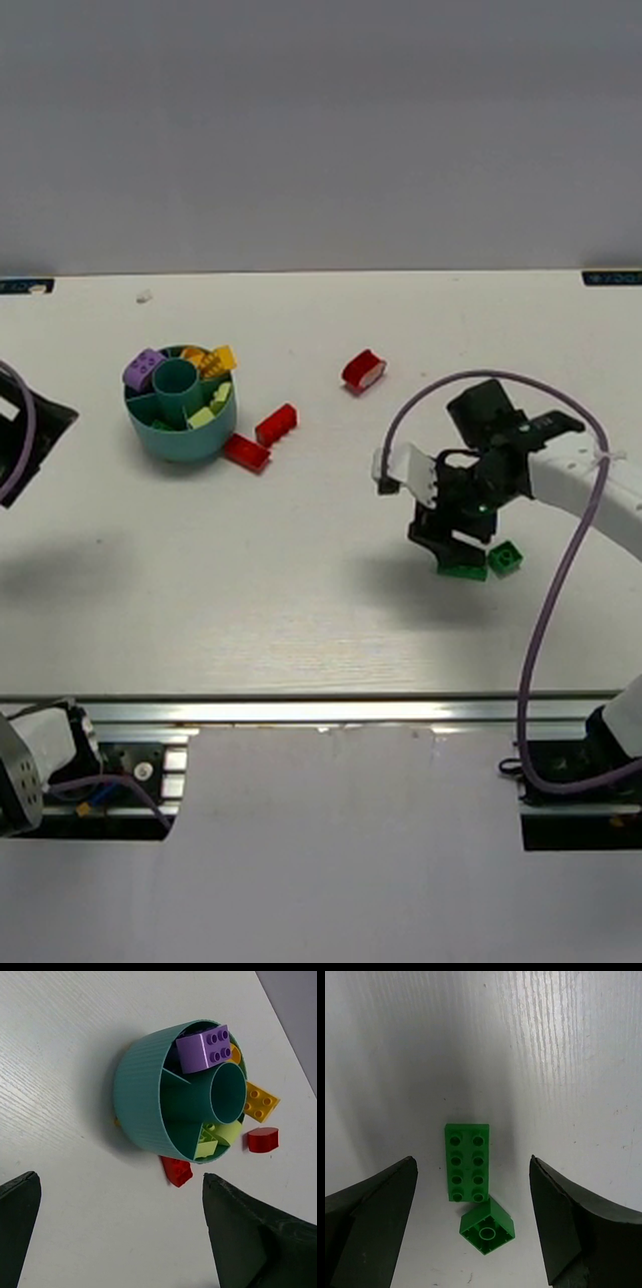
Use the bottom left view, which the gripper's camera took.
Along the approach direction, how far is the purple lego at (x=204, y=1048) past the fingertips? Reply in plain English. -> Moving straight along its axis, the tool tip reaches the level of the purple lego at (x=204, y=1048) after 15.3 cm.
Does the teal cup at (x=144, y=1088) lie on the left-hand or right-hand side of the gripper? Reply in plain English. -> The lateral correction needed for the teal cup at (x=144, y=1088) is to the right.
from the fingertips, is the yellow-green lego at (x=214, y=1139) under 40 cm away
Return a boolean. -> True
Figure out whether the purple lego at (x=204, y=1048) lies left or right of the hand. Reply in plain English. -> To reach the purple lego at (x=204, y=1048), the hand has to go right.
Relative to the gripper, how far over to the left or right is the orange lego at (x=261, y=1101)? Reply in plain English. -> The side-to-side move that centers the gripper on the orange lego at (x=261, y=1101) is 14.9 cm to the right.
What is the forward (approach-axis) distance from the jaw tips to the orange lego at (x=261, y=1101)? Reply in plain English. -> To be level with the orange lego at (x=261, y=1101), the gripper must still advance 16.8 cm.
